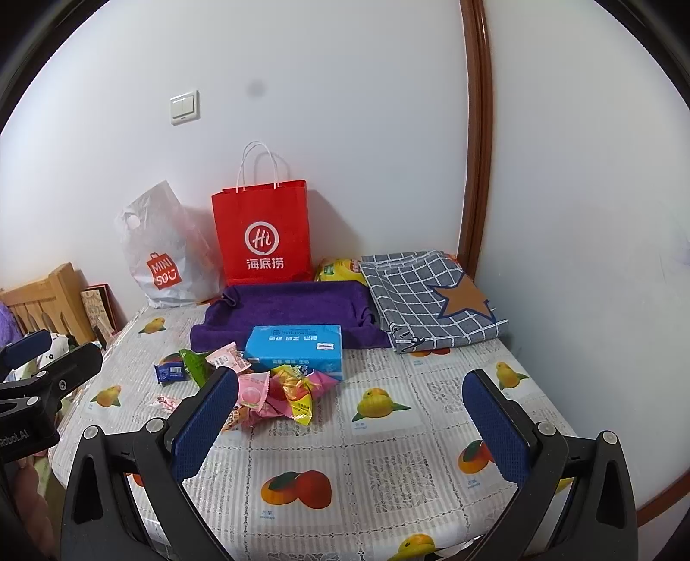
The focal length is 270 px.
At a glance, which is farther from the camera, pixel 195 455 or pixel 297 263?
pixel 297 263

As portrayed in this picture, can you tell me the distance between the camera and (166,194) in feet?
1.577

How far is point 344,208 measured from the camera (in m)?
0.685

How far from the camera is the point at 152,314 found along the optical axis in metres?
0.558

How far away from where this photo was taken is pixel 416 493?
0.237 meters

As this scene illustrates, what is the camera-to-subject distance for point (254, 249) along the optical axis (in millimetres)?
600

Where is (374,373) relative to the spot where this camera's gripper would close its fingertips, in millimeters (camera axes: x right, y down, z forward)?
(38, 94, 293)

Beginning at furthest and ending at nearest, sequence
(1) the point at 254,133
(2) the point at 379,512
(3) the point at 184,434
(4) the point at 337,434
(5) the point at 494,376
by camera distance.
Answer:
(1) the point at 254,133
(5) the point at 494,376
(4) the point at 337,434
(2) the point at 379,512
(3) the point at 184,434

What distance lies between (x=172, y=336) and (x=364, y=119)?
0.691 metres

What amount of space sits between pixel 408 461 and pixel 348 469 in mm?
75

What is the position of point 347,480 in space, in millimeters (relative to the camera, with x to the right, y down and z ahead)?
(-4, 219, 257)

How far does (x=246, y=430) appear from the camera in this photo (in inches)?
12.19

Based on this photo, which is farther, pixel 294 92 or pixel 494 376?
pixel 294 92

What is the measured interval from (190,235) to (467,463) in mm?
715

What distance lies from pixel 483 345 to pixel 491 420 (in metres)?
0.458

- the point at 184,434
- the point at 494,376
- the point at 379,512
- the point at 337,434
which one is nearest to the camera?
the point at 184,434

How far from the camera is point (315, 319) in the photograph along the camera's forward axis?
55.8 cm

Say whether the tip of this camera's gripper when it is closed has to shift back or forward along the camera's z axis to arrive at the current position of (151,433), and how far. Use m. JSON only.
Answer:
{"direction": "back", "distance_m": 0.074}

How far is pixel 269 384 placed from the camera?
0.329 m

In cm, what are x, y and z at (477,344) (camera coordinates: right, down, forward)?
(25.3, 10.0, 48.3)

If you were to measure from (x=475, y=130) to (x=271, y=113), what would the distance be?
53.8cm

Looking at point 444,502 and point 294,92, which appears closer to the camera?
point 444,502

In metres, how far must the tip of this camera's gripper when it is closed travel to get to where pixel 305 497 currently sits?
0.227

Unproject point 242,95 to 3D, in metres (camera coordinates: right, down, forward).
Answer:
(-0.271, -0.498, 0.485)

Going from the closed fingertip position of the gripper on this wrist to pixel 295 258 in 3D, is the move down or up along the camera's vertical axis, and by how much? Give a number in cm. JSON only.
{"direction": "up", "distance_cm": 12.2}

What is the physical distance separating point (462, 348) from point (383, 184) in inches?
18.03

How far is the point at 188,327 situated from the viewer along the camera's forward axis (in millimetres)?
525
